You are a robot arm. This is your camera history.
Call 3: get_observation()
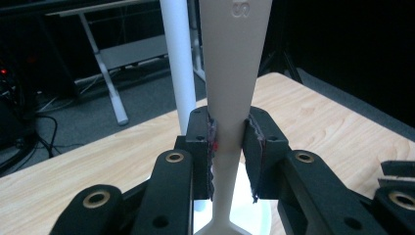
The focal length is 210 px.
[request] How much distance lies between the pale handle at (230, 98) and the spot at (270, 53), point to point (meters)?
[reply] 1.61 metres.
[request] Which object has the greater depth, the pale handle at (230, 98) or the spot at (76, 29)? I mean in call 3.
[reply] The spot at (76, 29).
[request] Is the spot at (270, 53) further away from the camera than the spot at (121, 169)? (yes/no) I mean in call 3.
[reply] Yes.
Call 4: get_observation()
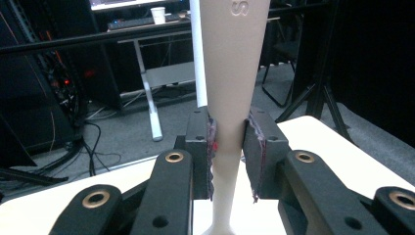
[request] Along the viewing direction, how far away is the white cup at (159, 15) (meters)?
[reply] 1.18 metres.
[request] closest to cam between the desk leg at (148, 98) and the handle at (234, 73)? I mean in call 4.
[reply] The handle.
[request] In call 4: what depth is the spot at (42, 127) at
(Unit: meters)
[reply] 1.37 metres.
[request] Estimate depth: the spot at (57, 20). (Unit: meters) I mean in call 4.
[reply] 1.54 metres.
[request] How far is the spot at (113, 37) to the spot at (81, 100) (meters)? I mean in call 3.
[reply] 0.59 metres.
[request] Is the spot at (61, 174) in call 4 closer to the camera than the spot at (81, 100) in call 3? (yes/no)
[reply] Yes.
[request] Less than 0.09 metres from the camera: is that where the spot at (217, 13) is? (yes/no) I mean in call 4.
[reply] Yes.
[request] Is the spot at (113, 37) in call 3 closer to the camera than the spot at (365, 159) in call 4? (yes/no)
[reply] No.
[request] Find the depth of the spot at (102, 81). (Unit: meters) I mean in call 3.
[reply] 1.94 metres.
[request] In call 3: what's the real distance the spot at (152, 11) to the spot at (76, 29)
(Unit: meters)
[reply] 0.62 metres.
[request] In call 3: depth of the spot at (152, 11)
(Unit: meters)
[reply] 1.61 metres.
